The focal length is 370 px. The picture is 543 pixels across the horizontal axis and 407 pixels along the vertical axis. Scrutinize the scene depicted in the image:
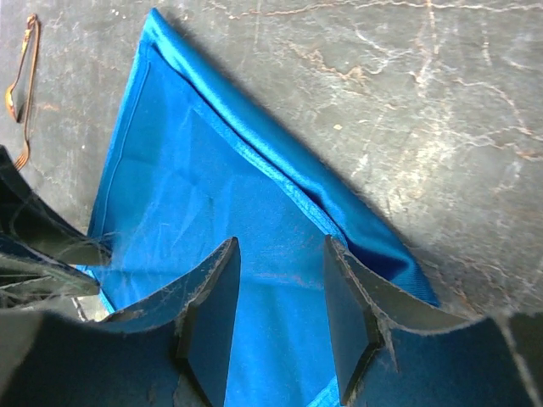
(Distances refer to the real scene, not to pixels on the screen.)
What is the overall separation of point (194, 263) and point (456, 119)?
17.1 centimetres

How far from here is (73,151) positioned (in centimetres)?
38.2

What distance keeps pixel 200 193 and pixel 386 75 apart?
0.128 m

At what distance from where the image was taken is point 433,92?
12.9 cm

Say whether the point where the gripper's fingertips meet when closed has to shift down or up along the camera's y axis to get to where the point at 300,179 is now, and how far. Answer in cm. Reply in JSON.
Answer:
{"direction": "up", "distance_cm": 2.8}

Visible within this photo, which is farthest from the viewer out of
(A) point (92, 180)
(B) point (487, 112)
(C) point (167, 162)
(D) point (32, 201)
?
(A) point (92, 180)

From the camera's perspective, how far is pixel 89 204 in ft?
1.187

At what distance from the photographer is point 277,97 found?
0.182m

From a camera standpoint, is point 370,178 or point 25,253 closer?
point 370,178

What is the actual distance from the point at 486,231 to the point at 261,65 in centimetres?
13.0

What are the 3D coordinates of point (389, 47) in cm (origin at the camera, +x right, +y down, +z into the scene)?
(4.6, -6.1, 14.0)

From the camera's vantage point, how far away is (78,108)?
14.44 inches

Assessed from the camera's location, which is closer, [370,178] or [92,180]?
[370,178]

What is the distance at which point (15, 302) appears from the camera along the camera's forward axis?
0.281 meters

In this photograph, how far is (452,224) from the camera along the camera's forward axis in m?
0.128

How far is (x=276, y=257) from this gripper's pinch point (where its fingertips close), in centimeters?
3.5

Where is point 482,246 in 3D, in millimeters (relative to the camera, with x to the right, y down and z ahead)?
(72, 15, 121)

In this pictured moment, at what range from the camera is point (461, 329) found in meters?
0.038

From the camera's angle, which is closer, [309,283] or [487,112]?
[487,112]

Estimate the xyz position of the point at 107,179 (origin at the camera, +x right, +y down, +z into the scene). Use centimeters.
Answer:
(-13.0, -1.9, 29.6)

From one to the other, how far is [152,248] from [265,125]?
0.473 ft

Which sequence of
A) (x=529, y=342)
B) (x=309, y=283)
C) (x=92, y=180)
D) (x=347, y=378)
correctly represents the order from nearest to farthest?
(x=529, y=342), (x=347, y=378), (x=309, y=283), (x=92, y=180)

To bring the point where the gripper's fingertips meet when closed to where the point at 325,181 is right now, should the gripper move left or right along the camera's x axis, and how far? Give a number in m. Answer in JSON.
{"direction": "right", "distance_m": 0.019}

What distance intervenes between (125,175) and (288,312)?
178mm

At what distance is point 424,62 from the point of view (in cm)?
13.1

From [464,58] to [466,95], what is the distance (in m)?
0.013

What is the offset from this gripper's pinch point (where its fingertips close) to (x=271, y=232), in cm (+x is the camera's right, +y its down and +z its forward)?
(-0.4, -0.3, 3.5)
